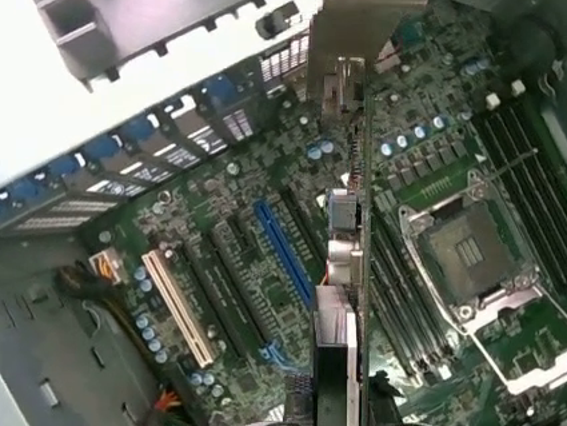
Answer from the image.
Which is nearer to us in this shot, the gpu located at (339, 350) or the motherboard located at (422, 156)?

The gpu.

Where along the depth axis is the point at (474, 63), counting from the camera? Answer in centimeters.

~36.2 cm.

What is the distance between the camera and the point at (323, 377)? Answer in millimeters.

~128 mm.

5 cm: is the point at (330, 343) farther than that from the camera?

Yes.

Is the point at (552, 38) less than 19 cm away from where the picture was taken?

No.

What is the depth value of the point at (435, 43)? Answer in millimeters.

~369 mm.

